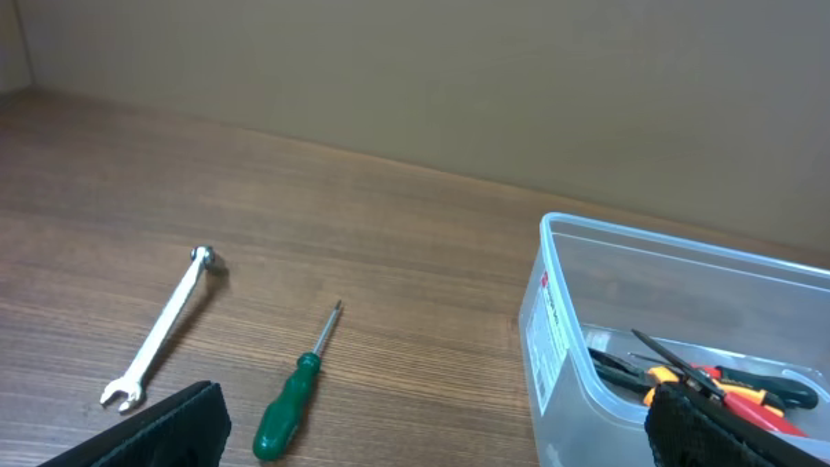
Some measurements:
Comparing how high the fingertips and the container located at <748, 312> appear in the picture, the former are lower.
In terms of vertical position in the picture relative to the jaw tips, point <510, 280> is further up.
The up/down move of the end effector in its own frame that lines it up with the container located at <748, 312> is 14.5 centimeters down.
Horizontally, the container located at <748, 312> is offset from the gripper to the right.
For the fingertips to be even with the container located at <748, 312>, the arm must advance 24.4 centimeters.
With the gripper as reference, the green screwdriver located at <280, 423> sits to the left.
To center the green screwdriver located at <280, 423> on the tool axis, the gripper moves 8.8 centimeters to the left and 12.4 centimeters down.
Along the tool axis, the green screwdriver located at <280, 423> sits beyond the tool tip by 10.6 centimeters.
